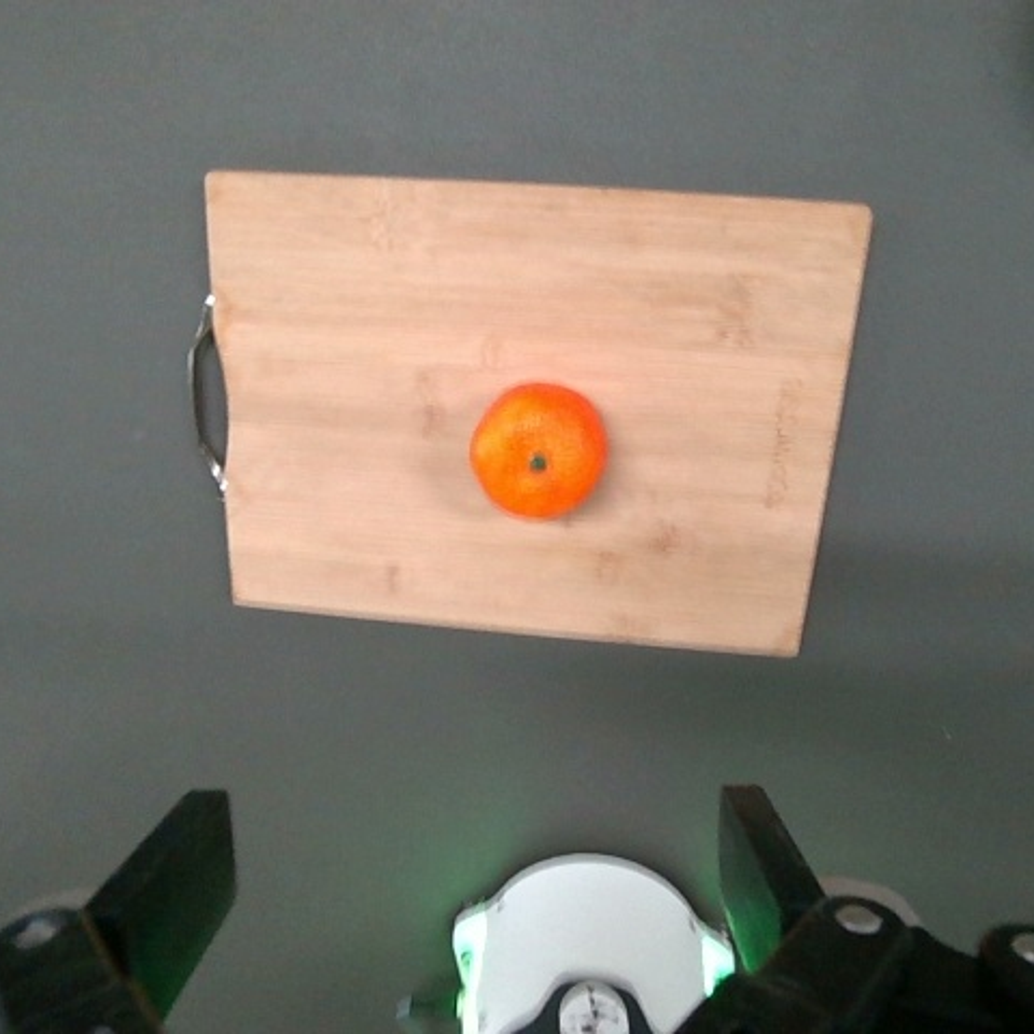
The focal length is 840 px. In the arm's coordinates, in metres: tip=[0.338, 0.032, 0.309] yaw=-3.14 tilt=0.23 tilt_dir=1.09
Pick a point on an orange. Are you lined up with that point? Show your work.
Orange: pixel (537, 453)
Going straight down, the gripper lands at: (567, 504)
Error right in the image ~ -0.014 m
Error up in the image ~ 0.025 m
Image right, in the arm's axes = (cos(yaw), sin(yaw)) = (cos(-3.14), sin(-3.14)) = (-1.000, -0.002)
Image up, in the arm's axes = (-sin(yaw), cos(yaw)) = (0.002, -1.000)
Move = error right * image right + error up * image up = -0.014 * (-1.000, -0.002) + 0.025 * (0.002, -1.000) = (0.014, -0.025) m
Goal = tip + move = (0.338, 0.032) + (0.014, -0.025) = (0.352, 0.007) m
Length of the move = sqrt(0.014**2 + (-0.025)**2) = 0.029 m
Lined up (within 0.02 m)? 0.029 >= 0.02, so no
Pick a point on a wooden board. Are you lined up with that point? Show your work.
Wooden board: pixel (384, 306)
Going straight down, the gripper lands at: (567, 504)
Error right in the image ~ -0.098 m
Error up in the image ~ 0.091 m
Image right, in the arm's axes = (cos(yaw), sin(yaw)) = (cos(-3.14), sin(-3.14)) = (-1.000, -0.002)
Image up, in the arm's axes = (-sin(yaw), cos(yaw)) = (0.002, -1.000)
Move = error right * image right + error up * image up = -0.098 * (-1.000, -0.002) + 0.091 * (0.002, -1.000) = (0.098, -0.091) m
Goal = tip + move = (0.338, 0.032) + (0.098, -0.091) = (0.436, -0.059) m
Length of the move = sqrt(0.098**2 + (-0.091)**2) = 0.134 m
Lined up (within 0.02 m)? 0.134 >= 0.02, so no
